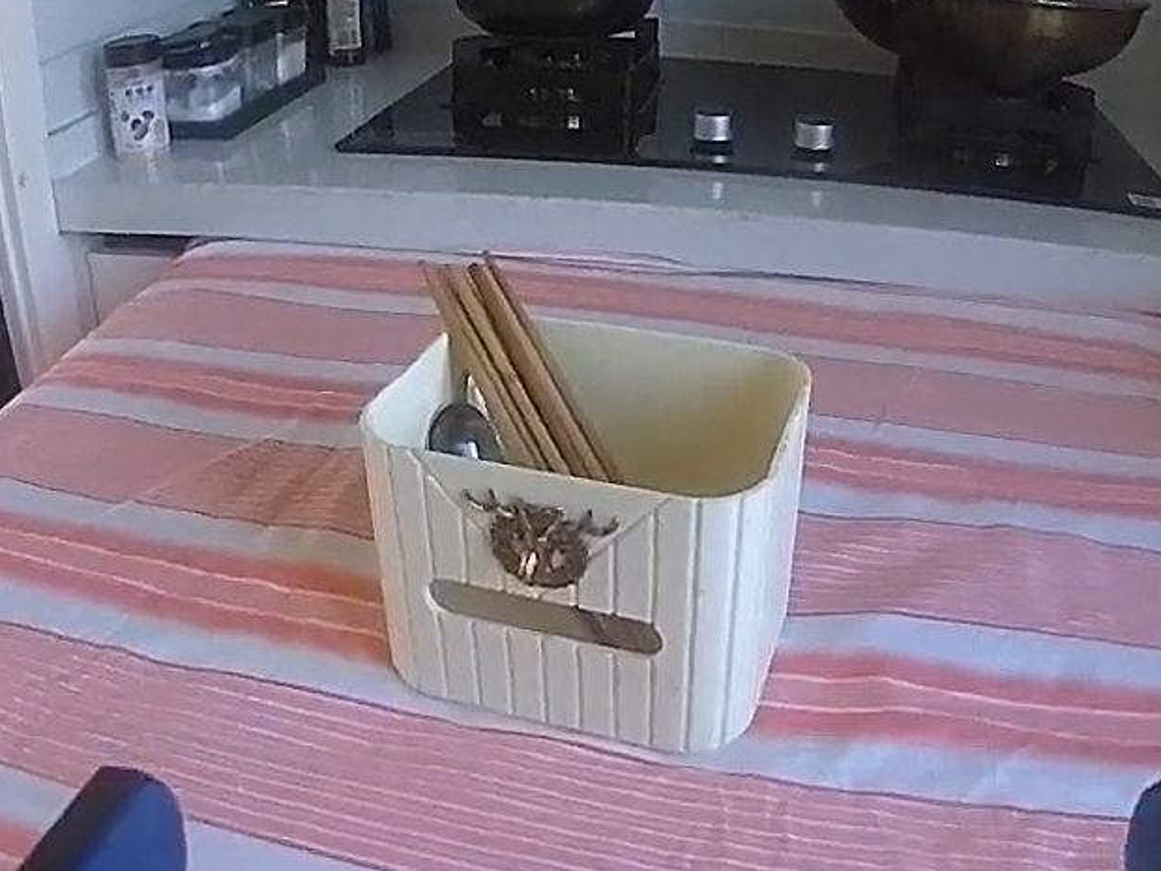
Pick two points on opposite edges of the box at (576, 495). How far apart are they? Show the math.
Physical size ≈ 17.8 cm
Edges: (545, 723), (600, 324)
Apparent size = √((600 − 545)² + (723 − 324)²) = 403 px
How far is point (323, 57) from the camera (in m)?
1.268
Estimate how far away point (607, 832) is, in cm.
41.9
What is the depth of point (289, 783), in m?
0.430
